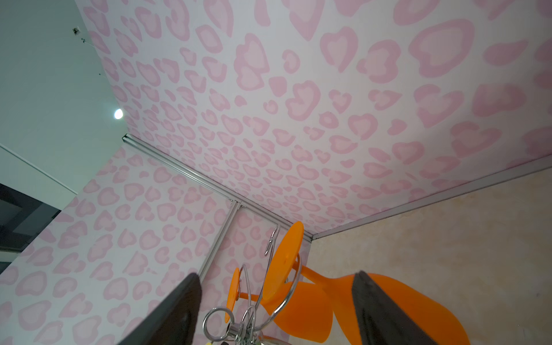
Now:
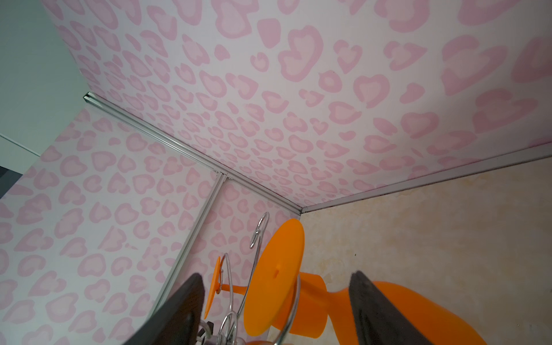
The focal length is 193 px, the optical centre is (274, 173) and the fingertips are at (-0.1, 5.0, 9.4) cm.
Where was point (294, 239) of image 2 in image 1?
[296, 233]
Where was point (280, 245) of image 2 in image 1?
[287, 243]
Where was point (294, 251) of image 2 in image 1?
[296, 240]
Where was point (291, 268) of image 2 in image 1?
[293, 253]
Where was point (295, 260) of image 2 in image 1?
[296, 246]
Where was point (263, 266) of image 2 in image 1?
[274, 263]
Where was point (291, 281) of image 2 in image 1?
[292, 261]
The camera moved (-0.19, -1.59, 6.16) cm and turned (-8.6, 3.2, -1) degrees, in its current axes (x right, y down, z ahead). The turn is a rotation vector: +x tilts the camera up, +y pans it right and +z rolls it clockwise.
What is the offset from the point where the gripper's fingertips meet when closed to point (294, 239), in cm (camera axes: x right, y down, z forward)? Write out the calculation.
Match in image 1: (296, 233)
Lens distortion: small
Corrected for the turn = (296, 233) rotated by (8.6, -3.2, 1) degrees = (284, 202)
Disparity in y = 202 - 239 = -37 px
Pixels from centre = 202 - 173 = 29 px
Depth = (focal length · move down - pixels from centre · move ahead) / disparity = (193 · (-1.59) - 29 · 6.16) / (-37) = (-306.87 - 178.64) / (-37) = -485.51 / (-37) = 13.1 cm
Right of the camera ≈ 1.4 cm
Down from the camera ≈ 4.2 cm
Offset = (right, down, depth) - fingertips = (1.4, 4.2, 13.1) - (-0.1, 5.0, 9.4) = (1.5, -0.8, 3.7) cm
Would the fingertips close on that exact spot? no
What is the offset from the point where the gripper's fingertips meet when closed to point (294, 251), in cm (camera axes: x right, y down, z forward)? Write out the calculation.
Match in image 1: (296, 240)
Lens distortion: small
Corrected for the turn = (296, 240) rotated by (8.6, -3.2, 1) degrees = (284, 209)
Disparity in y = 209 - 251 = -42 px
Pixels from centre = 209 - 173 = 36 px
Depth = (focal length · move down - pixels from centre · move ahead) / disparity = (193 · (-1.59) - 36 · 6.16) / (-42) = (-306.87 - 221.76) / (-42) = -528.63 / (-42) = 12.6 cm
Right of the camera ≈ 1.3 cm
Down from the camera ≈ 4.7 cm
Offset = (right, down, depth) - fingertips = (1.3, 4.7, 12.6) - (-0.1, 5.0, 9.4) = (1.4, -0.3, 3.2) cm
Would the fingertips close on that exact spot? no
